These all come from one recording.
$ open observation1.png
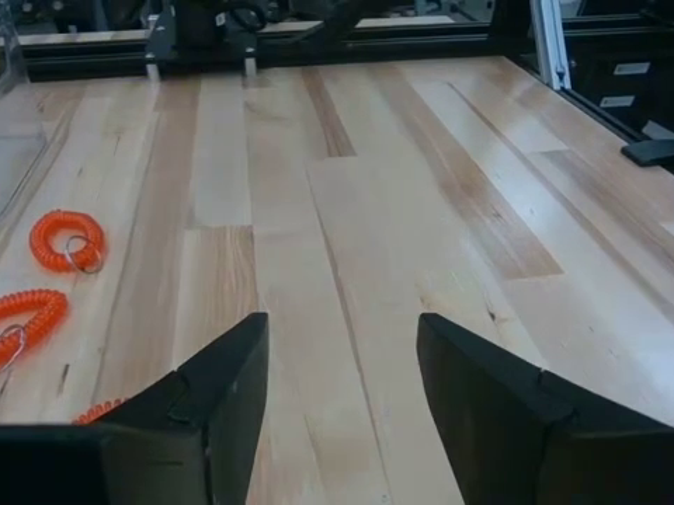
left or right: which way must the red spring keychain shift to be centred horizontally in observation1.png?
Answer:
Right
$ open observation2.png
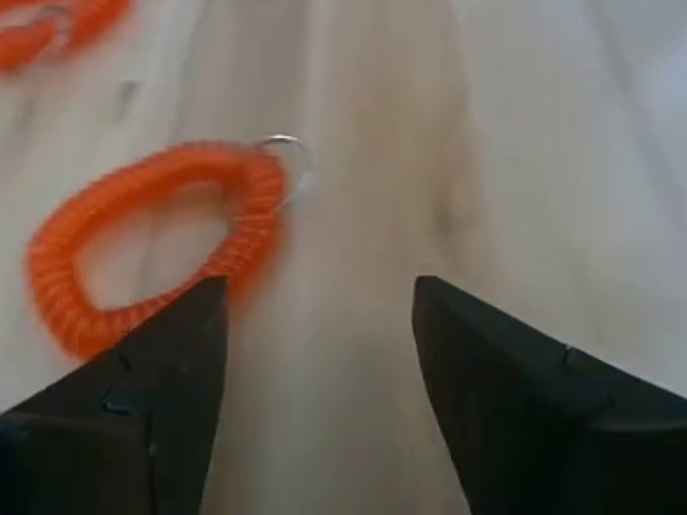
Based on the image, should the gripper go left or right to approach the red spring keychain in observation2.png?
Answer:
Left
